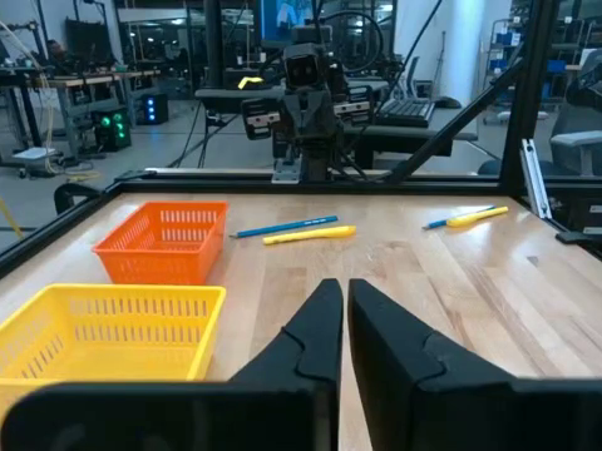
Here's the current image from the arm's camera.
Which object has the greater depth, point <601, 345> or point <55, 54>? point <55, 54>
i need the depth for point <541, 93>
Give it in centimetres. 67.3cm
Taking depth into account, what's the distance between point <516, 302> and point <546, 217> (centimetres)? 29.0cm
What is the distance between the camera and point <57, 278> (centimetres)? 47.1cm
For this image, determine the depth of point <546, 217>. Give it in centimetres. 63.7cm
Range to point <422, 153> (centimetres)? 72.6cm
